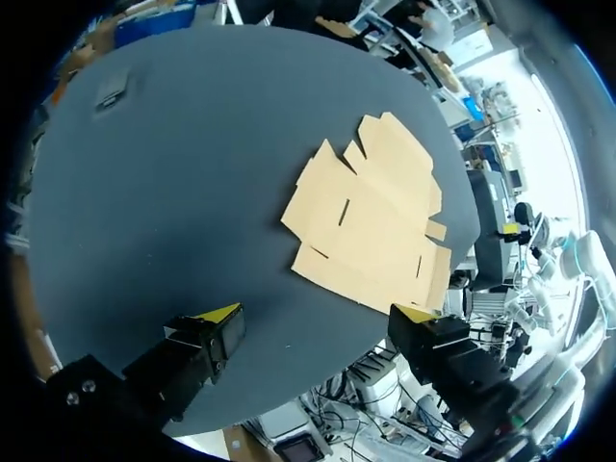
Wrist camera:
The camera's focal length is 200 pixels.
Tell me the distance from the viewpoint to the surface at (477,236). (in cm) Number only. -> 58.5
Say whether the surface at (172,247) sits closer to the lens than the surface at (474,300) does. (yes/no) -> Yes
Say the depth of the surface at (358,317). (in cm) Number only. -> 27.3
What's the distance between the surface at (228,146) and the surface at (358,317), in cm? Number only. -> 28.9
